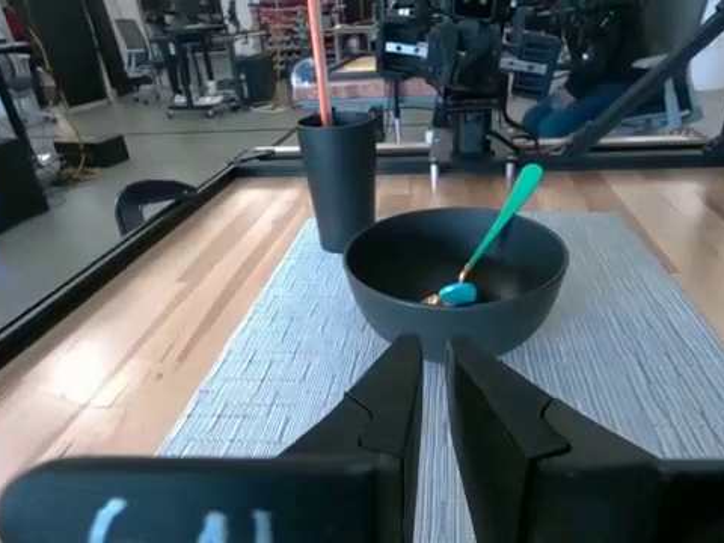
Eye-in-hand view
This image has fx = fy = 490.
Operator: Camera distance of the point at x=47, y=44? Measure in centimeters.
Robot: 403 cm
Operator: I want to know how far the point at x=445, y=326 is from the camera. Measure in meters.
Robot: 0.28 m
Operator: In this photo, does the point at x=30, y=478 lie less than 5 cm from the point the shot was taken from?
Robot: yes
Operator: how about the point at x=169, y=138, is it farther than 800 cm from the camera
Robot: no
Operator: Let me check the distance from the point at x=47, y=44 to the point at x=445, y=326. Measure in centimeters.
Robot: 487 cm
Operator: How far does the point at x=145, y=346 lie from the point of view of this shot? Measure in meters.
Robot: 0.42 m
